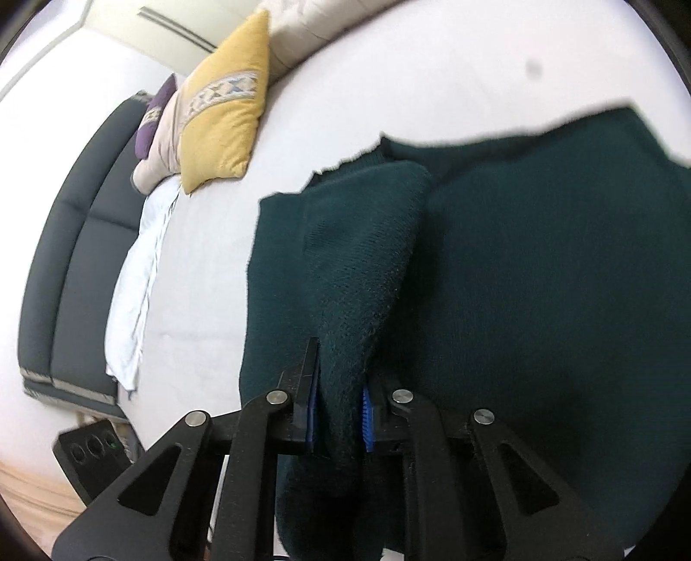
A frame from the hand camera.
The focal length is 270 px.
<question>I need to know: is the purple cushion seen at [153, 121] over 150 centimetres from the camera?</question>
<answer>No</answer>
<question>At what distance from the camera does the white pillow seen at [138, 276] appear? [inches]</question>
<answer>31.8 inches</answer>
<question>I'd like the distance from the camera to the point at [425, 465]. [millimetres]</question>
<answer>50 millimetres</answer>
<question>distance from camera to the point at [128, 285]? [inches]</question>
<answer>31.9 inches</answer>
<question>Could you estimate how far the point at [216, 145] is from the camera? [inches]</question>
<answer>17.3 inches</answer>
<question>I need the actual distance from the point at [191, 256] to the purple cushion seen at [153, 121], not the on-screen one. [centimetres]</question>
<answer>81.0 centimetres</answer>
